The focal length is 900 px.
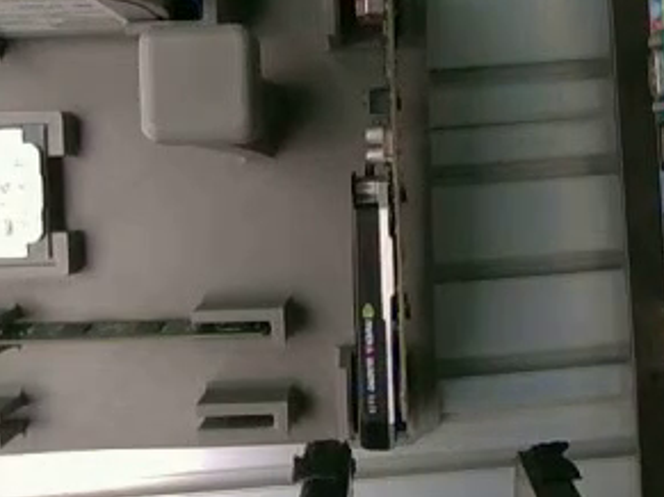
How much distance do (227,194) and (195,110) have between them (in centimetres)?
14.3

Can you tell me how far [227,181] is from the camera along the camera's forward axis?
1.201 feet

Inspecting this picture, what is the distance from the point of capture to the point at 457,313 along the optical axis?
1.218 ft

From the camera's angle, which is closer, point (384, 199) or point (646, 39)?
point (384, 199)

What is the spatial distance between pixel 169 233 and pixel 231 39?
0.16 meters

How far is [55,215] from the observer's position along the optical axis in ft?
1.20

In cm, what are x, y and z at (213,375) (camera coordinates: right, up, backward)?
(-4.8, -5.1, -37.2)

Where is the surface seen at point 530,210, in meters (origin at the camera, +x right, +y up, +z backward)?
(0.082, 0.016, -0.366)

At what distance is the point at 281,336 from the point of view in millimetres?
345

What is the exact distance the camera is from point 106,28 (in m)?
0.34

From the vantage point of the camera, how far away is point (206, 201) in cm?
36.7

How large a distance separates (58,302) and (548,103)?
21.6 centimetres

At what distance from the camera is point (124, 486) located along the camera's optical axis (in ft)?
1.27

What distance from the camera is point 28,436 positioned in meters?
0.38

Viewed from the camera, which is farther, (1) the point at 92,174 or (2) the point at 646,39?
(1) the point at 92,174

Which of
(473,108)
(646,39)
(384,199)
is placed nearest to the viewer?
(384,199)

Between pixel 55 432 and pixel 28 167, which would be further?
pixel 55 432

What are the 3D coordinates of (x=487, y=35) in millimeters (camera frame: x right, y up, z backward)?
(64, 88, -362)

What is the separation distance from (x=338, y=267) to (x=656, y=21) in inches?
6.19

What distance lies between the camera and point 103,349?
37.3 centimetres

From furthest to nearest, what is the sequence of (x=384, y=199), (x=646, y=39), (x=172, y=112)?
1. (x=646, y=39)
2. (x=384, y=199)
3. (x=172, y=112)

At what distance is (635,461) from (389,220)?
16.8 cm

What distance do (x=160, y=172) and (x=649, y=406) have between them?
21.8 cm
